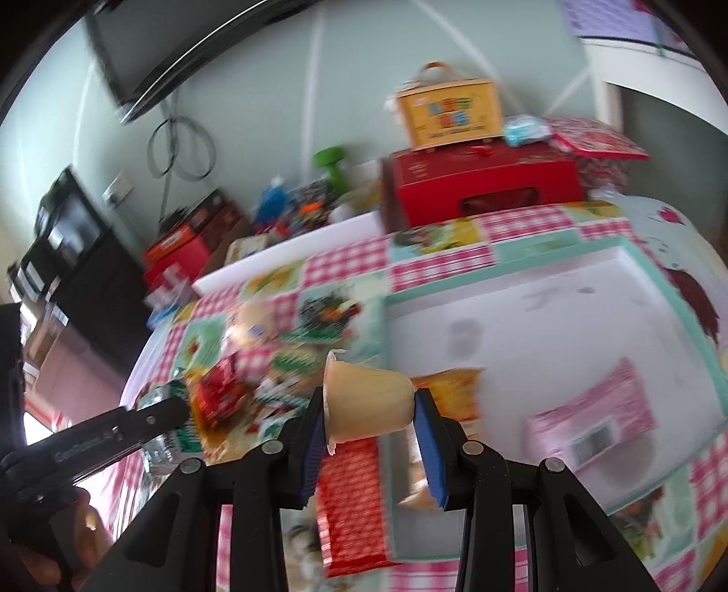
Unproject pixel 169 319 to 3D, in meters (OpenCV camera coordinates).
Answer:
(-0.478, -0.004, 0.549)

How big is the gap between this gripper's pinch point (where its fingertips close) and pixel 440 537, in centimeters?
12.3

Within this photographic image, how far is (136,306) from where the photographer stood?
0.627 meters

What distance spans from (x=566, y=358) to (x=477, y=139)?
489 millimetres

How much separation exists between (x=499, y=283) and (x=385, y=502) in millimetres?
225

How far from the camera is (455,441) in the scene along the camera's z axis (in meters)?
0.079

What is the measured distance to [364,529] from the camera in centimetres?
15.9

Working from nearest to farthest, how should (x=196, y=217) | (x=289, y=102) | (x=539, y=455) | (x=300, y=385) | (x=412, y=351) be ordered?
(x=539, y=455) < (x=300, y=385) < (x=412, y=351) < (x=289, y=102) < (x=196, y=217)

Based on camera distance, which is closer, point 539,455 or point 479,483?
point 479,483

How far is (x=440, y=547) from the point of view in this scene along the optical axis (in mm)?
141

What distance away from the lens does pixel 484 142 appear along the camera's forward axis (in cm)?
46.3

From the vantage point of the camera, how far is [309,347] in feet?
0.843

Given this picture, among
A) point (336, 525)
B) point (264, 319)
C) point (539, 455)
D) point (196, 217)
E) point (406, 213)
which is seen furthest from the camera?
point (196, 217)

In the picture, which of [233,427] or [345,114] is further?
[345,114]

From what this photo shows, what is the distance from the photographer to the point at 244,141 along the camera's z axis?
564mm

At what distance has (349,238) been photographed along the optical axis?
1.387 feet

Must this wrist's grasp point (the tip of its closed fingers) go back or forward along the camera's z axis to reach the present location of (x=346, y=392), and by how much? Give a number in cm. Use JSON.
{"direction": "back", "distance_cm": 2.3}

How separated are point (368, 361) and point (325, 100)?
601 mm

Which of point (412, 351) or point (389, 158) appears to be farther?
point (389, 158)

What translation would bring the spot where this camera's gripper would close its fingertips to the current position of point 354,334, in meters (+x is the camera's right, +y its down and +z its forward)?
(-0.017, -0.021, 0.175)

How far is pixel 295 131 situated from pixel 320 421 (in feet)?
2.290

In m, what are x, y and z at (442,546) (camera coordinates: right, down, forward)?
(0.050, 0.154, 0.141)

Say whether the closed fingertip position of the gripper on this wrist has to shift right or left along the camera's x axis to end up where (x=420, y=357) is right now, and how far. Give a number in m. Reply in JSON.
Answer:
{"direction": "right", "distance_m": 0.046}

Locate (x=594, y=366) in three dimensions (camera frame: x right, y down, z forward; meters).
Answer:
(0.187, 0.038, 0.175)

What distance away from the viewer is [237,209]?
712 mm

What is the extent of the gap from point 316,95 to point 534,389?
69.4 cm

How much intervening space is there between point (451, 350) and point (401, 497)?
0.442 feet
